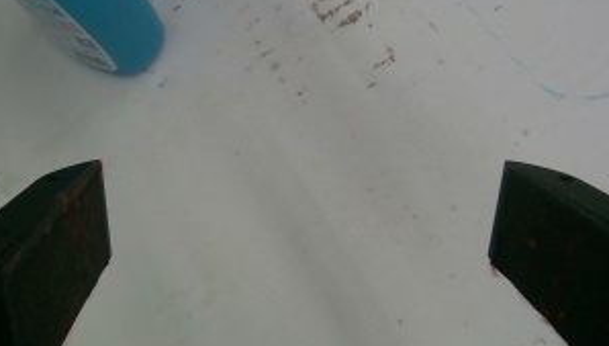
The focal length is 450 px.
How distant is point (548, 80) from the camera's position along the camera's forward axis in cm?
23.6

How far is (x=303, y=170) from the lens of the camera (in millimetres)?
226

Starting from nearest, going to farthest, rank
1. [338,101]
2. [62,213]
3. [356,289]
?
[62,213]
[356,289]
[338,101]

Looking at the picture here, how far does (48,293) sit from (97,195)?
25mm

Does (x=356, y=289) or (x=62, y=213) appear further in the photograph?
(x=356, y=289)

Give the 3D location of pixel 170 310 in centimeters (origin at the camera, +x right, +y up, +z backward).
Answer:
(-6.5, -6.6, -21.2)

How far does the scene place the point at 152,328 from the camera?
0.21 m

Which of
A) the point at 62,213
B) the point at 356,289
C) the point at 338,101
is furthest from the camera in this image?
the point at 338,101

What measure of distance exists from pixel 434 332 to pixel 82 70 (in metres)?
0.23

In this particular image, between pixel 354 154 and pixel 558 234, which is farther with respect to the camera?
pixel 354 154

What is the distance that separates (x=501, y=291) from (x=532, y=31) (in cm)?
13.4

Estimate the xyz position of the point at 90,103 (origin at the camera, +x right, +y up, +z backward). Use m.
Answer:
(-0.119, 0.039, -0.235)

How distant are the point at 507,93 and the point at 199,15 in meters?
0.17

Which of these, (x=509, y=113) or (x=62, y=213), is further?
(x=509, y=113)

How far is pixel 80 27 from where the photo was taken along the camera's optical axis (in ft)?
0.62

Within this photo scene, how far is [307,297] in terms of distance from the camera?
0.21 meters

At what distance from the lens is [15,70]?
0.788 ft

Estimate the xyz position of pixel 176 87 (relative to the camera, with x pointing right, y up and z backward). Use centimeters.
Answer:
(-7.0, 4.7, -23.7)

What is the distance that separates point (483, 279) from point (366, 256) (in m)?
0.05

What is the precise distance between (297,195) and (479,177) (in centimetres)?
8.8

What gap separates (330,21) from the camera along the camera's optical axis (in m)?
0.24

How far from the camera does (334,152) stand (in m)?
0.23

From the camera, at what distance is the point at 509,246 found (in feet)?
0.32
